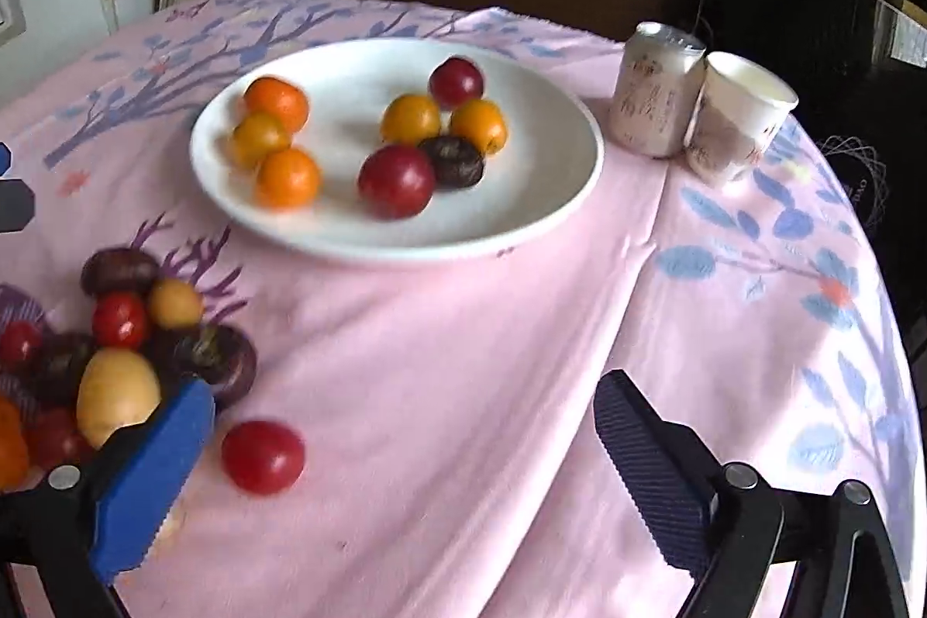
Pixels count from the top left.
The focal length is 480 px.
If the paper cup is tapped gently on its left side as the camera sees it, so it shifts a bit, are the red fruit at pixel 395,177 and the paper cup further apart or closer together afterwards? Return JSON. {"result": "further apart"}
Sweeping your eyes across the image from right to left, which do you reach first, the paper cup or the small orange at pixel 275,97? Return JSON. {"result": "the paper cup"}
